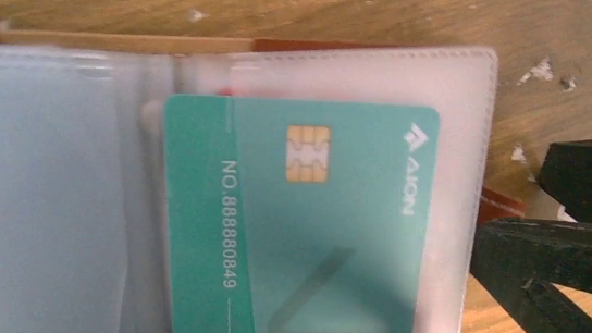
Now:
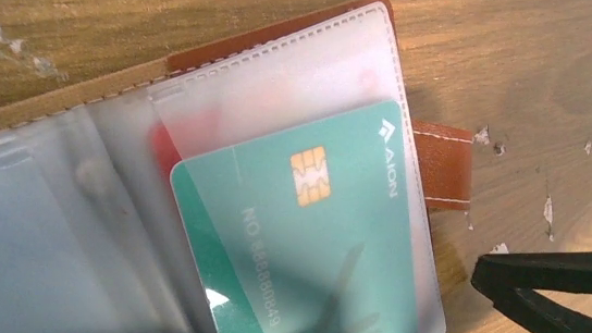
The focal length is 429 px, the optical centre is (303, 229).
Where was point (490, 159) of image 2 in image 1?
[554, 96]
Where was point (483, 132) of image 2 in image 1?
[543, 64]
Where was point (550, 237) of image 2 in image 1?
out of view
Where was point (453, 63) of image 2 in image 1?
out of view
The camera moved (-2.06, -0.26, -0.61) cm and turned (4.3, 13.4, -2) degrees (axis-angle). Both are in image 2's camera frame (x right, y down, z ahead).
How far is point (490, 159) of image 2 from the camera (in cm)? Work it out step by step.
Same point in image 1: (554, 96)
Lens distortion: small
Without the rotation = (554, 96) rotated by (-4.3, -13.4, 2) degrees = (434, 148)
Disparity in x = 434 - 490 = -56 px
Pixels from centre = 434 - 303 = 131 px
Depth = (focal length * move right - pixels from centre * move ahead) / disparity = (429 * (-2.06) - 131 * (-0.61)) / (-56) = (-883.74 - (-79.91)) / (-56) = -803.83 / (-56) = 14.4 cm
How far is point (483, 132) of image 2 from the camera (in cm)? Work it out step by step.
Same point in image 1: (543, 64)
Lens distortion: small
Without the rotation = (543, 64) rotated by (-4.3, -13.4, 2) degrees = (425, 119)
Disparity in x = 425 - 483 = -58 px
Pixels from centre = 425 - 303 = 122 px
Depth = (focal length * move right - pixels from centre * move ahead) / disparity = (429 * (-2.06) - 122 * (-0.61)) / (-58) = (-883.74 - (-74.42)) / (-58) = -809.32 / (-58) = 14.0 cm
